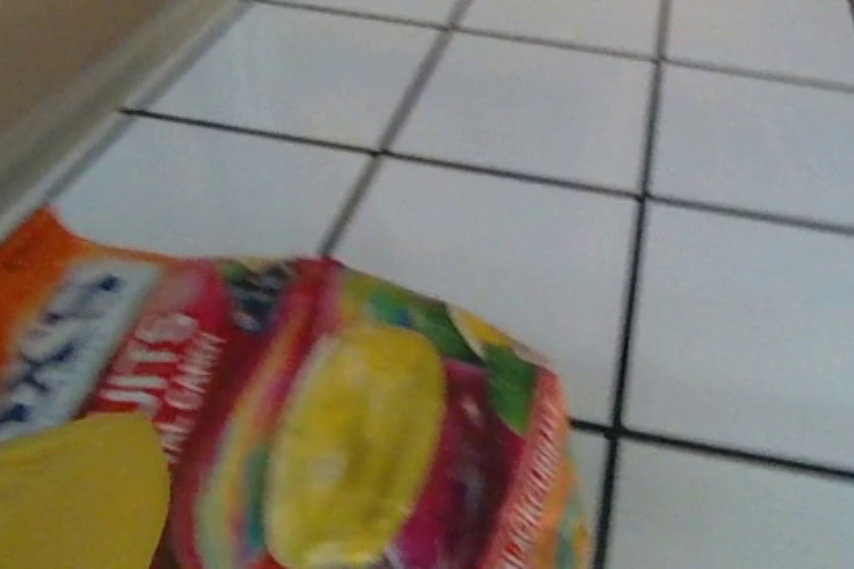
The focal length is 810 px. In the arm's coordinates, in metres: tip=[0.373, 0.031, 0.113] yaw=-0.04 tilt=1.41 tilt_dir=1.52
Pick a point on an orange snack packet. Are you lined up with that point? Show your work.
Orange snack packet: pixel (340, 475)
Going straight down, the gripper lands: below the picture
Gap right in the picture: about -0.037 m
Gap up in the picture: about 0.035 m
Picture right, in the arm's axes = (cos(yaw), sin(yaw)) = (cos(-0.04), sin(-0.04)) = (0.999, -0.040)
Picture up, in the arm's axes = (-sin(yaw), cos(yaw)) = (0.040, 0.999)
Move = gap right * picture right + gap up * picture up = -0.037 * (0.999, -0.040) + 0.035 * (0.040, 0.999) = (-0.036, 0.036) m
Target = tip + move = (0.373, 0.031) + (-0.036, 0.036) = (0.337, 0.067) m
Length of the move = sqrt((-0.036)^2 + 0.036^2) = 0.051 m
Lined up (within 0.02 m)? 0.051 >= 0.02, so no
